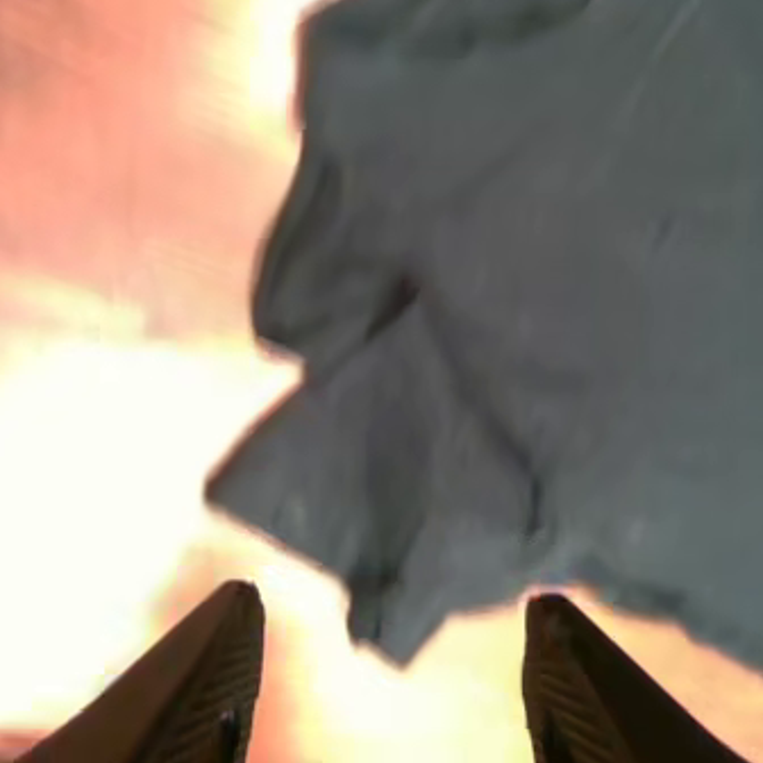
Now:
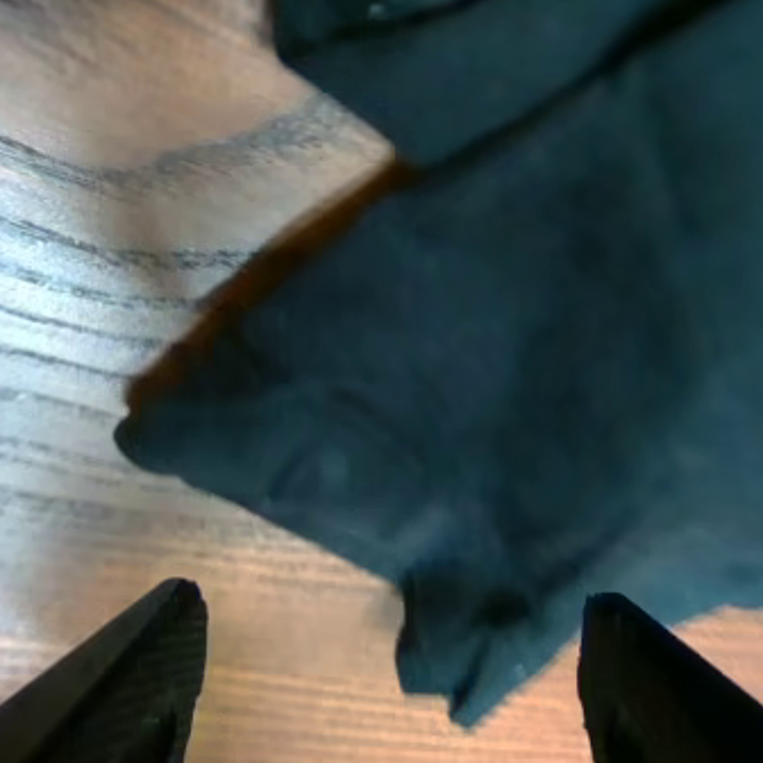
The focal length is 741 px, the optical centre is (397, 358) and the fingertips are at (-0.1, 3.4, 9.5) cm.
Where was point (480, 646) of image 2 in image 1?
[378, 605]
